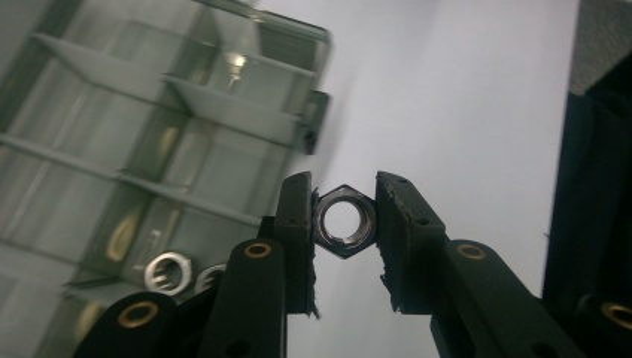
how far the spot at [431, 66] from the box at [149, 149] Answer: 16.9 cm
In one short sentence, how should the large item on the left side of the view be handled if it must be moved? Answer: It should be kept level so that the small parts inside its compartments do not spill.
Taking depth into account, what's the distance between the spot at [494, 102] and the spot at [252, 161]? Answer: 15.2 cm
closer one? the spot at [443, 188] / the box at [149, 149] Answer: The box at [149, 149]
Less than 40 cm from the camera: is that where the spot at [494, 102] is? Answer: Yes
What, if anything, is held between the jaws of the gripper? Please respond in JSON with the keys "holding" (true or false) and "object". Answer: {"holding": true, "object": "metal hex nut"}
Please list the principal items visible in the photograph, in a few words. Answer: Black gripper, metal nut, compartmented clear box, white surface, dark fabric.
